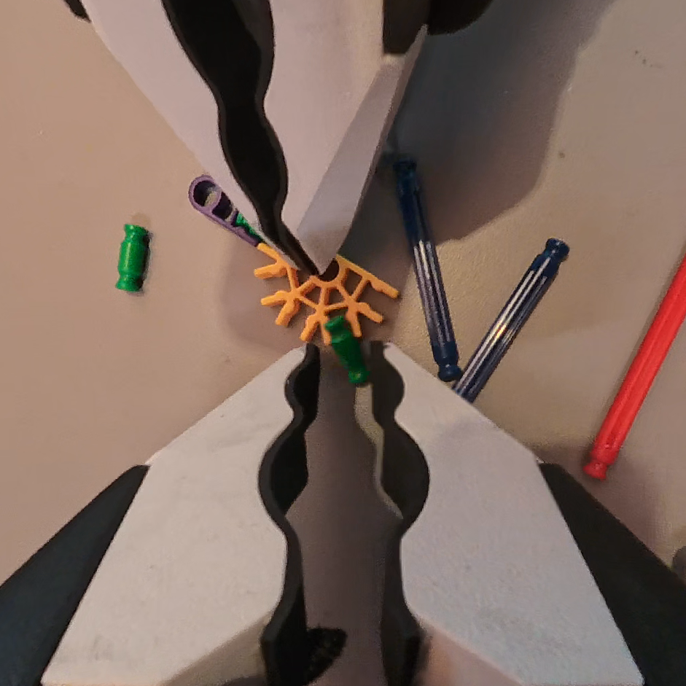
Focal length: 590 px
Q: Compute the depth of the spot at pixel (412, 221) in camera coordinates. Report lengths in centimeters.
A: It's 15.2 cm away.
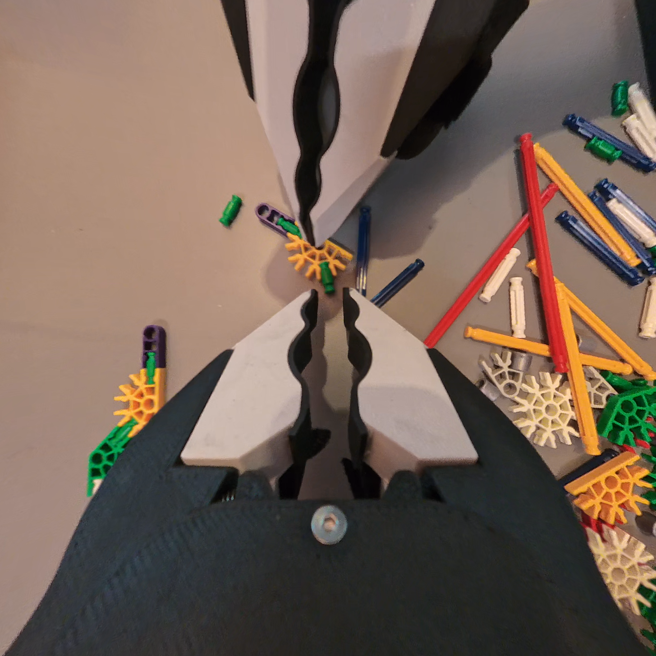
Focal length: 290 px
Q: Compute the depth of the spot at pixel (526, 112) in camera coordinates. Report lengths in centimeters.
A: It's 16.8 cm away.
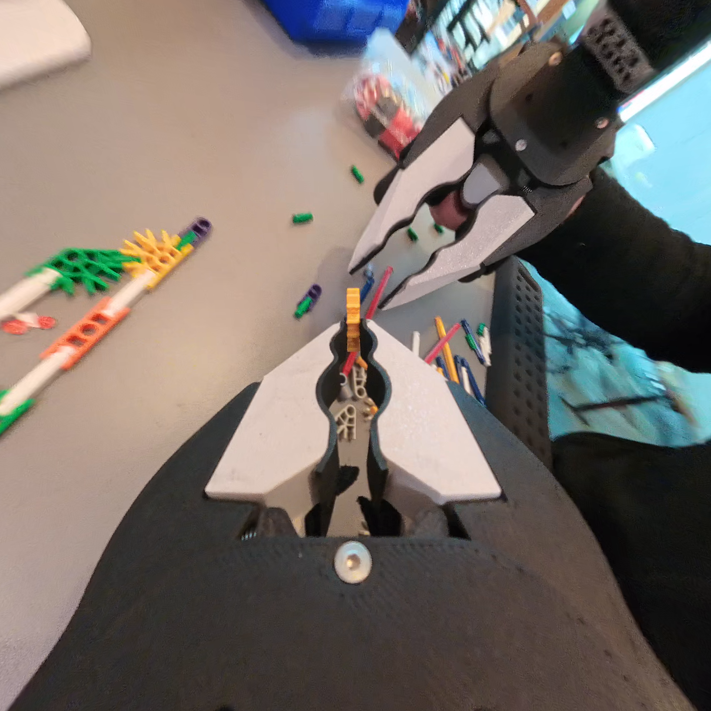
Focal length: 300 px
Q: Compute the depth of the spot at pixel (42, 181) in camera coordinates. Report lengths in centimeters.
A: It's 15.2 cm away.
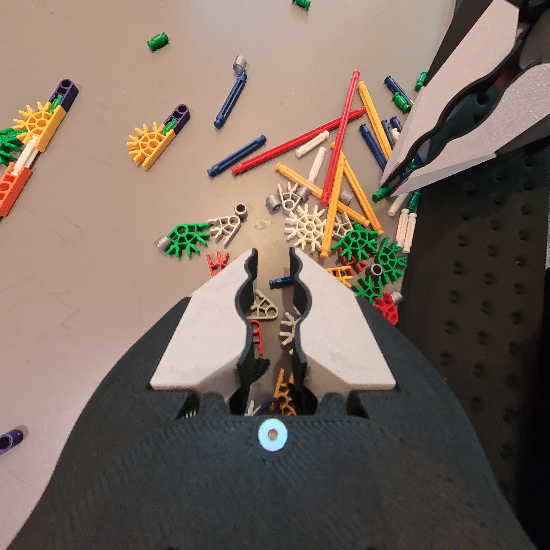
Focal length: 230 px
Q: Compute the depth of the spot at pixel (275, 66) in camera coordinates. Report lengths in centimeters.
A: It's 20.5 cm away.
